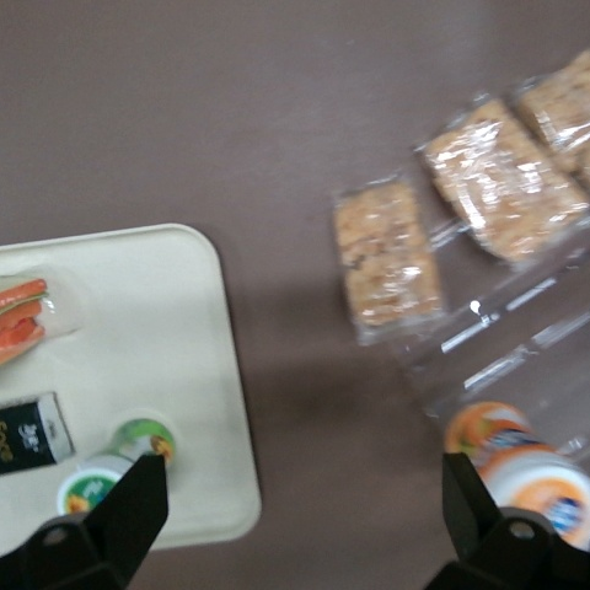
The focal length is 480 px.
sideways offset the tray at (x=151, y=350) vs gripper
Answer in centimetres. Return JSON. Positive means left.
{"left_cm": 14.2}
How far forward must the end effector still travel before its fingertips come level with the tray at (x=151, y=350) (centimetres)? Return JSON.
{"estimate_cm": 22.4}
